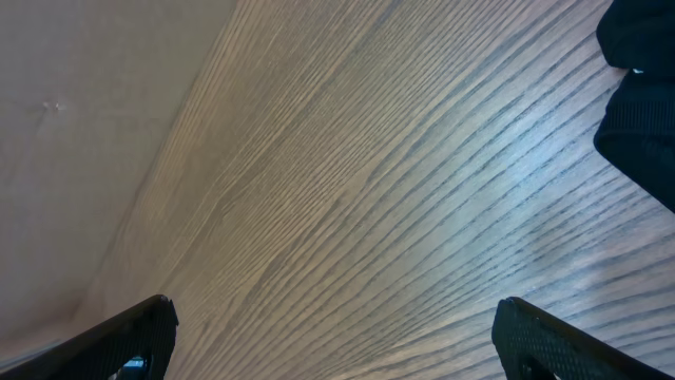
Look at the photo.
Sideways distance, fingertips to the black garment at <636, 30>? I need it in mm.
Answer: 140 mm right to line up with the black garment at <636, 30>.
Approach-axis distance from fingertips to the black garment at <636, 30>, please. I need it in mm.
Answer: The black garment at <636, 30>: 103 mm.
